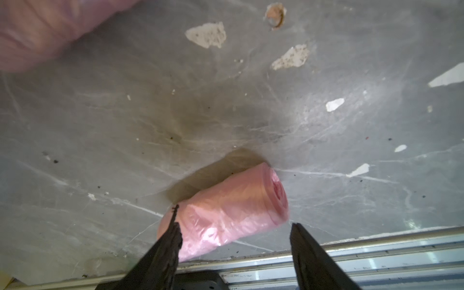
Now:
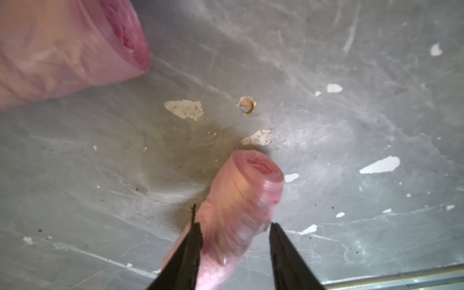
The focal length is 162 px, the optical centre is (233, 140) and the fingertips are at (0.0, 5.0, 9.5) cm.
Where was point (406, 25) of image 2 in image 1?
out of view
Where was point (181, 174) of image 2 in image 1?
[211, 116]
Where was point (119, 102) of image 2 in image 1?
[142, 40]
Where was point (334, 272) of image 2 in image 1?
[392, 223]
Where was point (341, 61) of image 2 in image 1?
out of view
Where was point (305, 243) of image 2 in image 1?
[355, 187]
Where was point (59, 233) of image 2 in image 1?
[114, 189]
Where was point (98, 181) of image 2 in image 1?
[136, 133]
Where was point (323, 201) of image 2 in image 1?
[378, 131]
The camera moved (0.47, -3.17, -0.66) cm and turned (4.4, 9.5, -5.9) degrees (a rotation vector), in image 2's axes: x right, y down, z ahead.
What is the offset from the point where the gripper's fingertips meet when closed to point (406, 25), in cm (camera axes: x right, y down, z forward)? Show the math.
In image 1: out of view, so can't triangulate
Estimated depth ≈ 8.2 cm
Right of the camera ≈ 8.8 cm
Down from the camera ≈ -5.5 cm
Offset = (right, down, depth) − fingertips = (8.8, -5.5, 8.2) − (0.0, 5.0, 9.5) = (8.8, -10.5, -1.3) cm
Between the fingers? no
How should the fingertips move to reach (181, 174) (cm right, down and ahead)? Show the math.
In image 1: (211, 116)
Lens distortion: small
With the camera's turn undone = (211, 116) rotated by (-4.4, -9.5, 5.9) degrees = (185, 124)
Shift in y = 124 − 174 = -50 px
Pixels from centre = 124 − 140 = -16 px
Depth = (focal length × move down − pixels from centre × move ahead) ÷ shift = (162 × (-3.17) − (-16) × (-0.66)) ÷ (-50) = (-513.54 − 10.56) ÷ (-50) = -524.1 ÷ (-50) = 10.5 cm
Right of the camera = (x − centre x) × depth ÷ focal length = (181 − 233) × 10.5 ÷ 162 = -3.4 cm
Down from the camera = (y − centre y) × depth ÷ focal length = (174 − 140) × 10.5 ÷ 162 = 2.2 cm
Offset = (right, down, depth) − fingertips = (-3.4, 2.2, 10.5) − (0.0, 5.0, 9.5) = (-3.4, -2.8, 1.0) cm
Between the fingers? no
